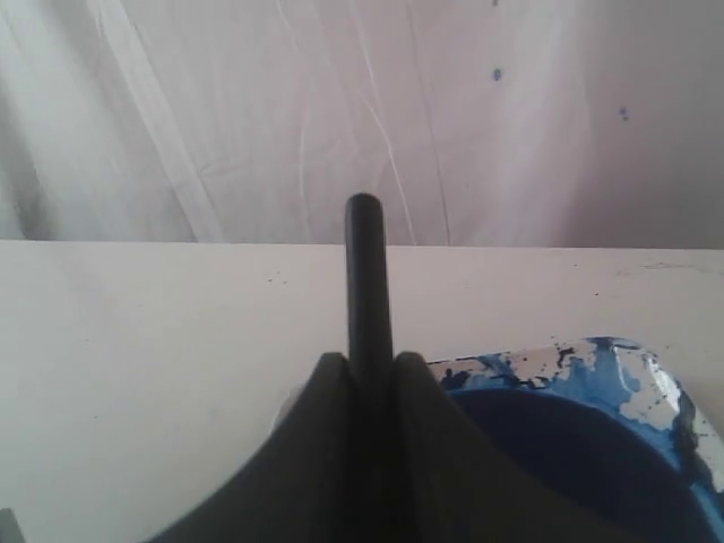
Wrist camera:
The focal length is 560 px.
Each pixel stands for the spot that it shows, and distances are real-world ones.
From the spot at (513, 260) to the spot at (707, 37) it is 234 mm.
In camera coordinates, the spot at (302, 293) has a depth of 538 mm.
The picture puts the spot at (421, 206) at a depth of 661 mm.
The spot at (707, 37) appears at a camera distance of 450 mm.
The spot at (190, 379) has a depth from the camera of 455 mm.
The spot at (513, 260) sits 498 mm from the camera.
